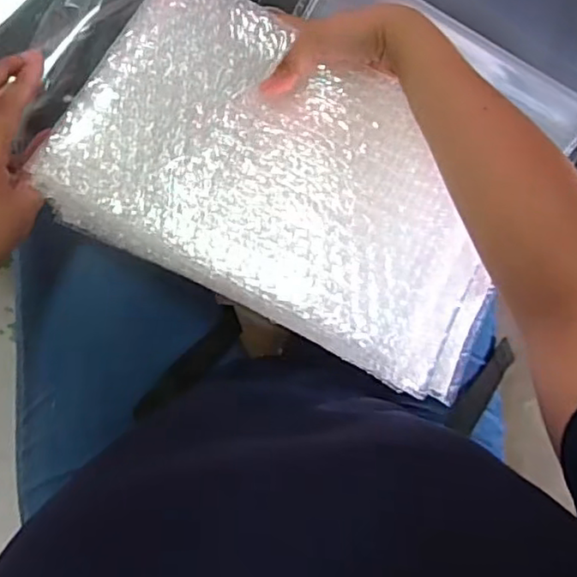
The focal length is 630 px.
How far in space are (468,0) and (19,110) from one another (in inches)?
15.41

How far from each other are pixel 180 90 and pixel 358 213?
0.493ft

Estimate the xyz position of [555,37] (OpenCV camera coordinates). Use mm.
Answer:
(244, -231, 544)

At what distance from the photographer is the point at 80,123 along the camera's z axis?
15.90 inches

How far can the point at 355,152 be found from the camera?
1.390 ft

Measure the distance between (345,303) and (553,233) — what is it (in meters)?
0.129

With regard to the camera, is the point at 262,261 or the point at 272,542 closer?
the point at 272,542

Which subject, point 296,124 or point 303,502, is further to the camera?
point 296,124

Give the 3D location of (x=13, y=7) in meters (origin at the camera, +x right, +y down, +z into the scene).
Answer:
(-0.218, -0.223, 0.460)

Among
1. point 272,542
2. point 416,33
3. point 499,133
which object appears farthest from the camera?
point 416,33

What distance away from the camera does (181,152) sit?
1.372 feet

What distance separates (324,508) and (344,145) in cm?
23.5

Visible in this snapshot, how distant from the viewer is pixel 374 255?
1.340 feet

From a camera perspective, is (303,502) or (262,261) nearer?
(303,502)

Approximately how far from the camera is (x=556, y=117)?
21.21 inches

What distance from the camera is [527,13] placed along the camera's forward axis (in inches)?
21.32

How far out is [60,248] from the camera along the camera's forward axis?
510 millimetres

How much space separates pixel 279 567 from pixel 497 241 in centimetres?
19.8

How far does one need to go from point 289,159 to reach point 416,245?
103 millimetres

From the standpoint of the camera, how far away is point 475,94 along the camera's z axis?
0.368 metres

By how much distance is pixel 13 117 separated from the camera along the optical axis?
1.290 ft

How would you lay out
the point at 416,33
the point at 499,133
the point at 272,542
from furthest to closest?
the point at 416,33
the point at 499,133
the point at 272,542

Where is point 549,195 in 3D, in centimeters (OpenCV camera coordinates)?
(14.1, -5.3, 33.8)
